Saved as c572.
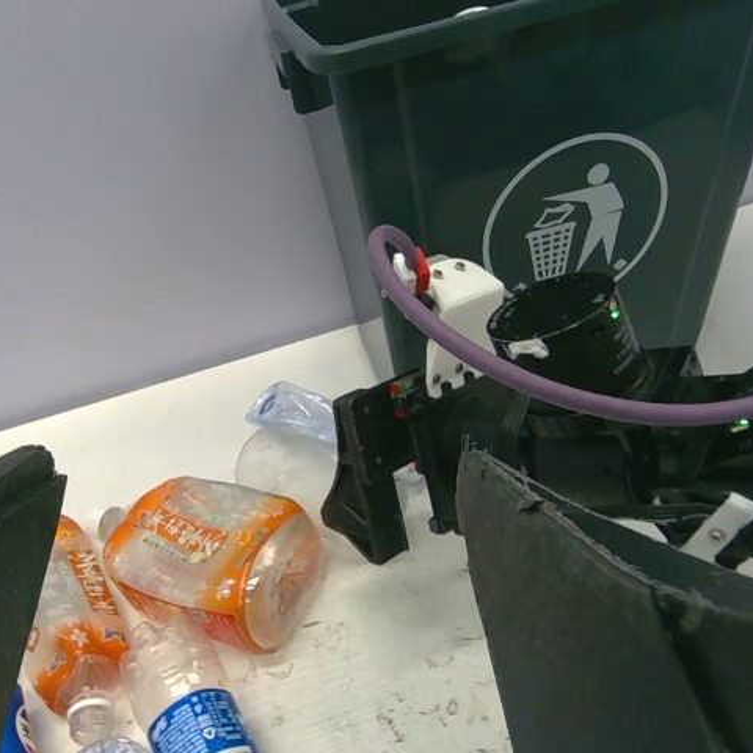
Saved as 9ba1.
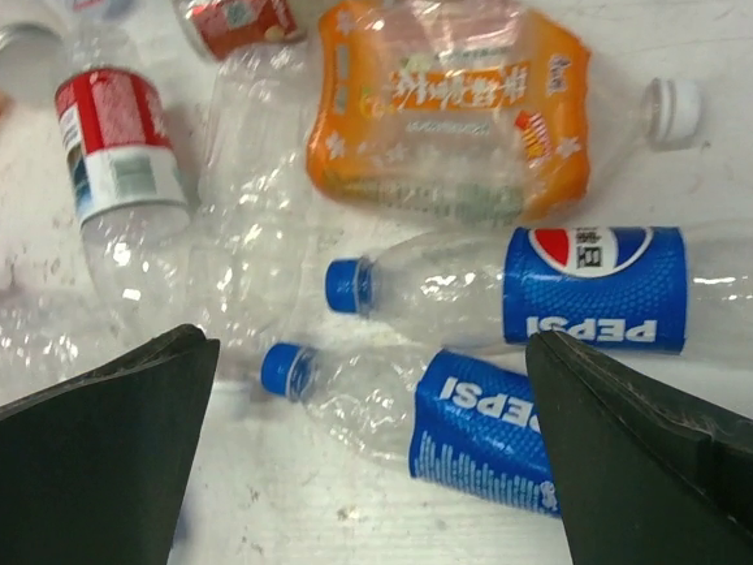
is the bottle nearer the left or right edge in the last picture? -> Right.
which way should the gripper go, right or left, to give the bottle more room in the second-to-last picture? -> Right.
